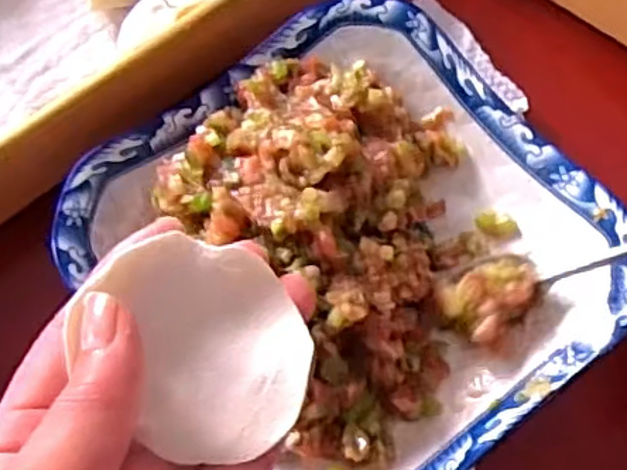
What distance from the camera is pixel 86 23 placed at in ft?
1.274

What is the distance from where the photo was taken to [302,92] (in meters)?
0.337

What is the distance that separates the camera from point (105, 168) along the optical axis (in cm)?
33.0

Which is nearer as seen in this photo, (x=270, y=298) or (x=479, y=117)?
(x=270, y=298)

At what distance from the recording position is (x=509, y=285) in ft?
1.000

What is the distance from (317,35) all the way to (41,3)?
145 mm

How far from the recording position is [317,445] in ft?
0.948

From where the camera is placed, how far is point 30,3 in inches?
15.45

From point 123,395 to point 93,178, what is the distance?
13.7cm

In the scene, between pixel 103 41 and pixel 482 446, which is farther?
pixel 103 41

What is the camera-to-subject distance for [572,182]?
32.2cm

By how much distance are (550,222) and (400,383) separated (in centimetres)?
8.9

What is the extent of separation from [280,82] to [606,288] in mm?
153

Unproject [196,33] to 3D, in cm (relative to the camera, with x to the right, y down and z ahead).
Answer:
(-5.0, -8.7, 34.7)

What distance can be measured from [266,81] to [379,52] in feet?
0.169

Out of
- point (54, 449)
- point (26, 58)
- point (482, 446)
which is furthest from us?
point (26, 58)

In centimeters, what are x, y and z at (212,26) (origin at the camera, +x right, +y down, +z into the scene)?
(-4.4, -9.1, 35.0)

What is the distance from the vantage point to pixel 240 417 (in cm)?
23.4

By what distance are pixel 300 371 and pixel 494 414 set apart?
9.5 centimetres

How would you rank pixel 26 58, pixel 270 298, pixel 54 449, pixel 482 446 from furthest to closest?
pixel 26 58
pixel 482 446
pixel 270 298
pixel 54 449

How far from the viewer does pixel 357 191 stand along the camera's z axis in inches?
12.28

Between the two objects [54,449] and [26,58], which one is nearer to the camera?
[54,449]

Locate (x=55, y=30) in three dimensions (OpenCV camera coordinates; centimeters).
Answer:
(-12.5, -9.9, 38.7)
